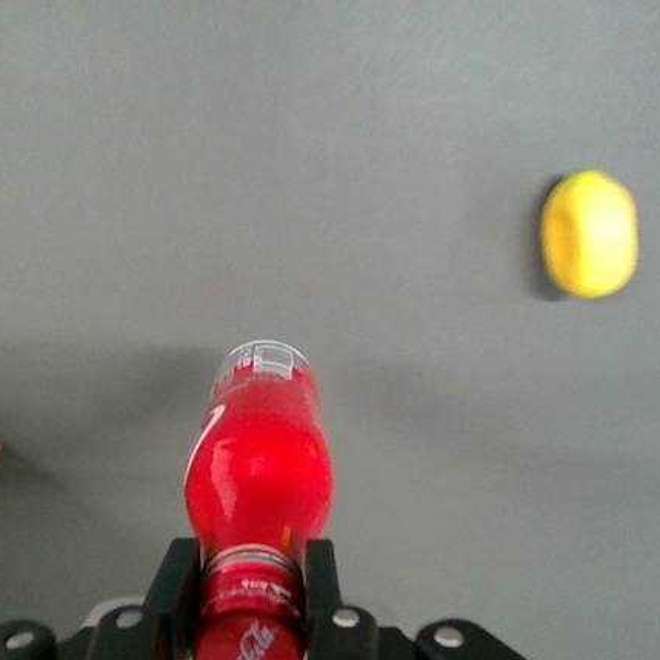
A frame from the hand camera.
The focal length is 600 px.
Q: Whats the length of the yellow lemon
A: 8.3cm
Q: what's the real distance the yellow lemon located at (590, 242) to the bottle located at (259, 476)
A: 31.7cm
